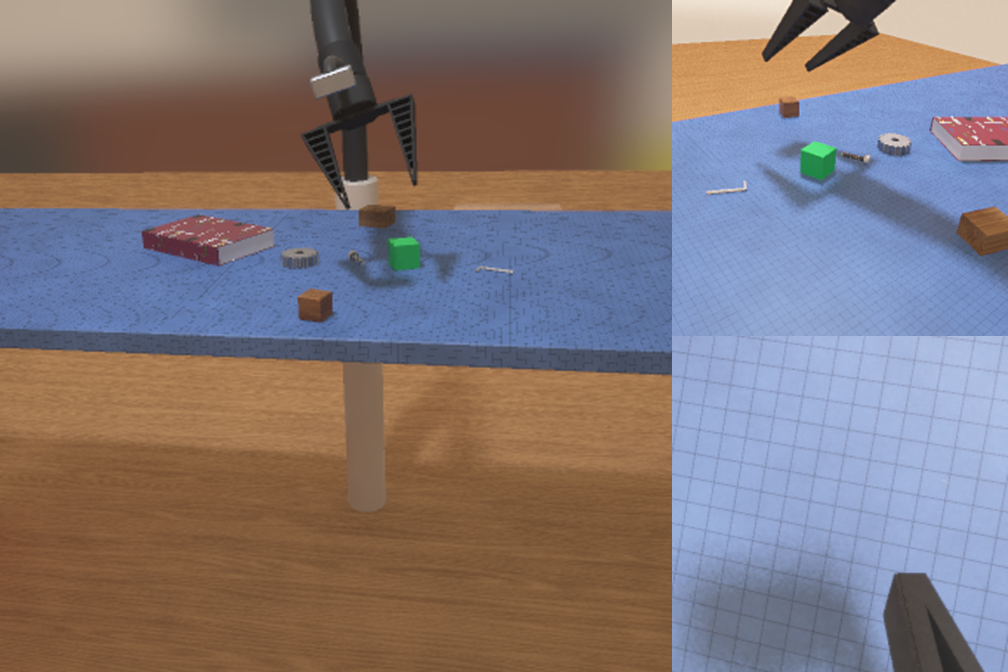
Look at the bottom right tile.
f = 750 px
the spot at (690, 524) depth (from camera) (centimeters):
27.0
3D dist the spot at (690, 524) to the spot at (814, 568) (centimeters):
4.8
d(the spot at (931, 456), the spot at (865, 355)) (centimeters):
4.1
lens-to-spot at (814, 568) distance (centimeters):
26.5
